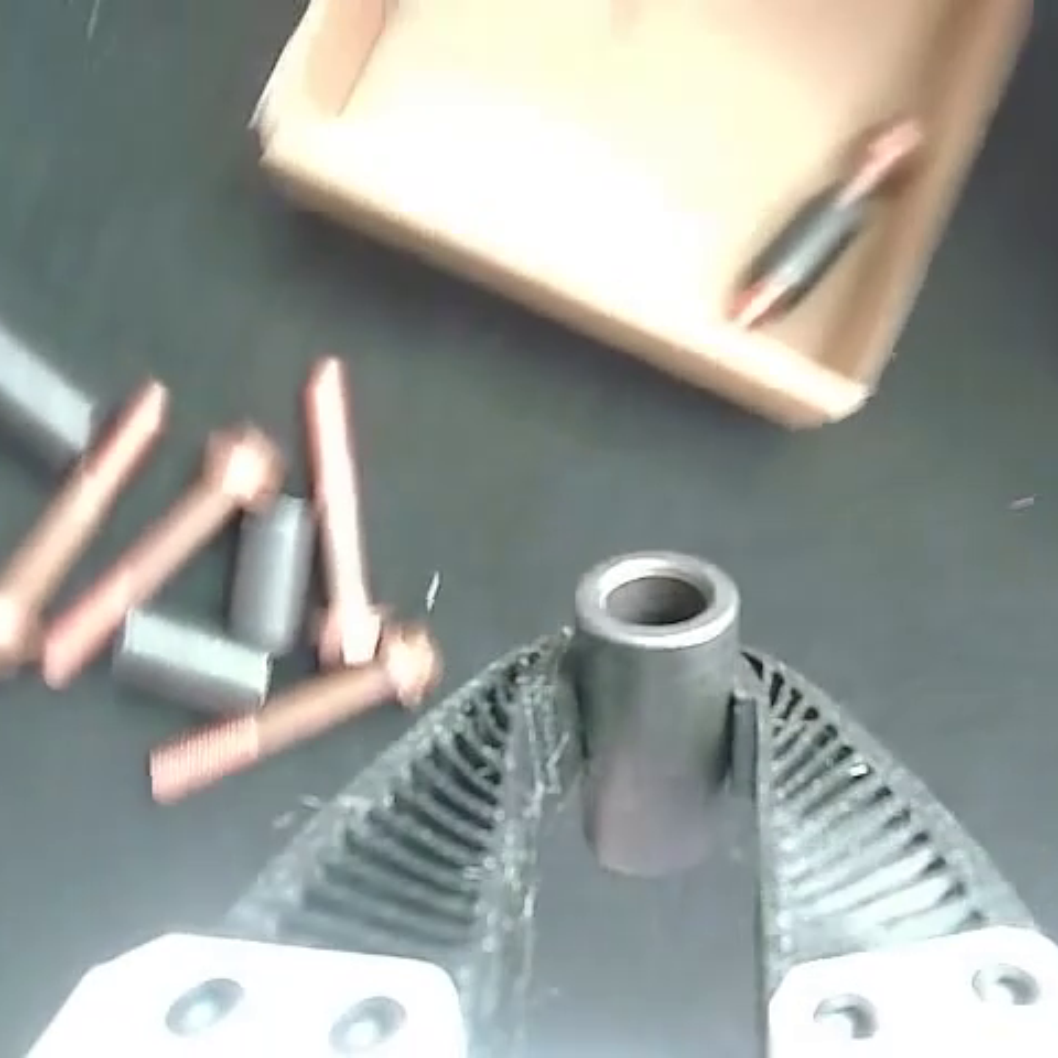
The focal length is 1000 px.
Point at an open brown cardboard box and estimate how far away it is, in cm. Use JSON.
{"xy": [640, 133], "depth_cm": 29.0}
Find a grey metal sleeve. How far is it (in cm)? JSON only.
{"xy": [655, 730], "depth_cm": 11.9}
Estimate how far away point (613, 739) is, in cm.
12.1
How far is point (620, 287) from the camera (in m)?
0.254
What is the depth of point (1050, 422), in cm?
32.9
